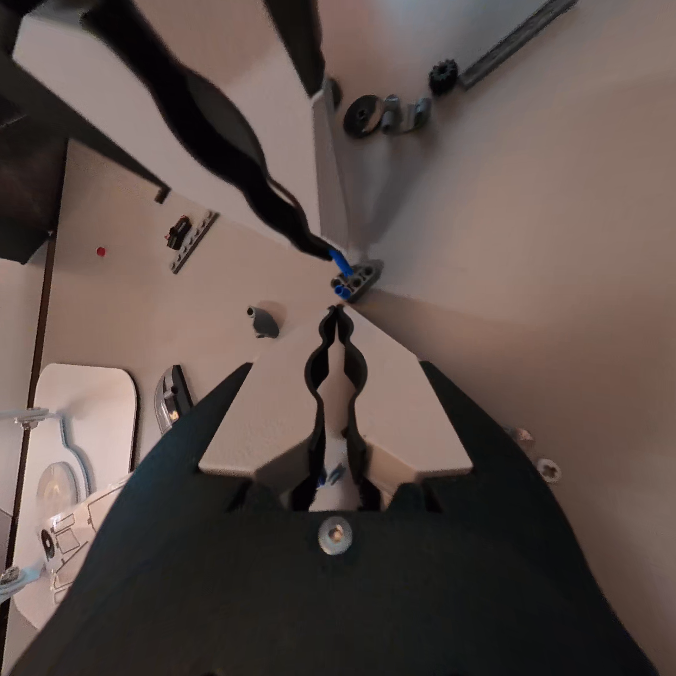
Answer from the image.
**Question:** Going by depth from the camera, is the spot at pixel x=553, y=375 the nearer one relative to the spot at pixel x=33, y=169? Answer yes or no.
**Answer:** Yes.

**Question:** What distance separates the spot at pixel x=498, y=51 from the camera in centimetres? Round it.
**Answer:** The spot at pixel x=498, y=51 sits about 13 cm away.

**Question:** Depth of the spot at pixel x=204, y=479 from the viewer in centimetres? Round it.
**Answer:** The depth is 6 cm.

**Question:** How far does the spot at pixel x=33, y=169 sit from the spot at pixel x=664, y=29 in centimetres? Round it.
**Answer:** That's roughly 49 cm.

